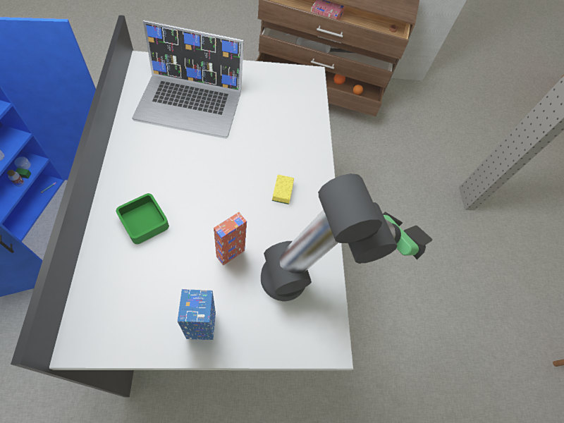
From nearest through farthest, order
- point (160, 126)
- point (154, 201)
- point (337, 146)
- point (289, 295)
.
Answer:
point (289, 295) < point (154, 201) < point (160, 126) < point (337, 146)

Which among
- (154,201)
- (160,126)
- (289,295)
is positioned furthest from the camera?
(160,126)

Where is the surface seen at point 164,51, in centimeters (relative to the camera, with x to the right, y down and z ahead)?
(-42.9, -58.4, 141.3)

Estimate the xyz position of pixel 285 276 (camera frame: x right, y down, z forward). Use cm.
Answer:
(1.0, 17.3, 102.5)

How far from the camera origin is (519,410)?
1.915 m

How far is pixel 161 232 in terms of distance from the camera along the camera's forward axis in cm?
119.4

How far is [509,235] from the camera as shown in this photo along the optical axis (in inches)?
95.20

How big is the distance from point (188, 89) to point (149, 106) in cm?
16.6

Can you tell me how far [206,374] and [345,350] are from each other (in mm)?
1001

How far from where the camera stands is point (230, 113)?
144.9 centimetres

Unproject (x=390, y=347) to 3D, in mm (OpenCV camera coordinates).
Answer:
(559, 704, 1995)

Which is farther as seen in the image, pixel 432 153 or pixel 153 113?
pixel 432 153

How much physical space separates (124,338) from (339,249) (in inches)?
26.57

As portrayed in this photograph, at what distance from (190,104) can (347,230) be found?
915 mm

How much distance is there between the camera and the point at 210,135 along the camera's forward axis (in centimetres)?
139.7

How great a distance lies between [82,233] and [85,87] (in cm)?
85.2

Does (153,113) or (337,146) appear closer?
(153,113)

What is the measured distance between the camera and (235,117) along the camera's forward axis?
57.45 inches

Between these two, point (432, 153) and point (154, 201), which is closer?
point (154, 201)

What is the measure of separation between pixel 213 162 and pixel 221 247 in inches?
16.03

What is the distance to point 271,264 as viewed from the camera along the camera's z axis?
1.061m

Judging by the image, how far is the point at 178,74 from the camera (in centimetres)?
148.2

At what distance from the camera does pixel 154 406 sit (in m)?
1.748
